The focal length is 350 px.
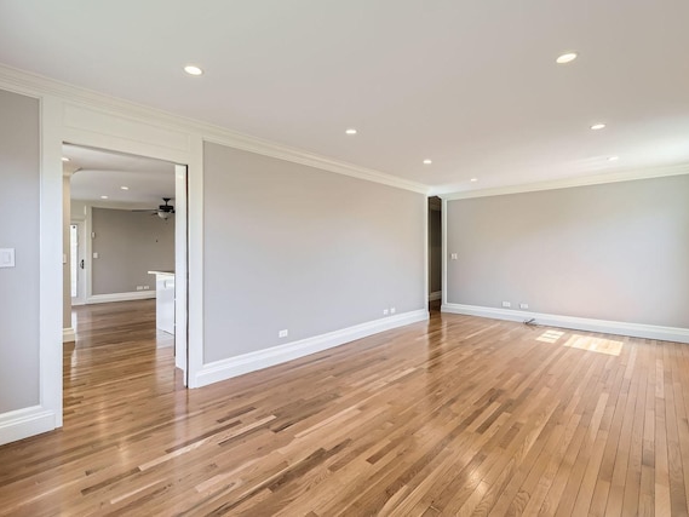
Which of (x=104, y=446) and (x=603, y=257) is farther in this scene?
(x=603, y=257)

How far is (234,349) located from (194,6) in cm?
314

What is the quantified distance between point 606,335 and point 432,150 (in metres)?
4.26

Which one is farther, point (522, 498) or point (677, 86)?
point (677, 86)

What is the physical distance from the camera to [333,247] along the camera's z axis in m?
5.13

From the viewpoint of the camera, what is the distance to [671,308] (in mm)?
5359

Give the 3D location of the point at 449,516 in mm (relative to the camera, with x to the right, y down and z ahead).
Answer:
(551, 1349, 1847)

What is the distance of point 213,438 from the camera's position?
2.62 m

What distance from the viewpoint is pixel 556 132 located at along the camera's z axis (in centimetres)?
377

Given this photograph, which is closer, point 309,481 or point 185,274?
point 309,481

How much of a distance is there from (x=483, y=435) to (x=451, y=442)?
0.30 meters

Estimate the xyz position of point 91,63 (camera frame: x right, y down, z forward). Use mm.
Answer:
(-1723, -1327, 2407)

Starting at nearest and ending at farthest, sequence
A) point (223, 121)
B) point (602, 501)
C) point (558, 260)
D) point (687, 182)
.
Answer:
point (602, 501), point (223, 121), point (687, 182), point (558, 260)

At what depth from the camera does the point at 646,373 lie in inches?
158

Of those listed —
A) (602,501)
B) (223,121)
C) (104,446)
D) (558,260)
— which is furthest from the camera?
(558,260)

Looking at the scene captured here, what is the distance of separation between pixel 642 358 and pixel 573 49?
4241mm

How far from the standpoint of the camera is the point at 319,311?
492 cm

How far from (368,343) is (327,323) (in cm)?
73

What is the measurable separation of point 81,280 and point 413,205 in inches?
337

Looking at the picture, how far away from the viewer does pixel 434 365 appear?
4.29m

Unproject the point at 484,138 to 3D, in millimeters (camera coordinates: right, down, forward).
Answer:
(1569, -1339, 3943)

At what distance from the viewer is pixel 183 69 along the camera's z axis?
248 cm

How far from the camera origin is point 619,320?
5.78m
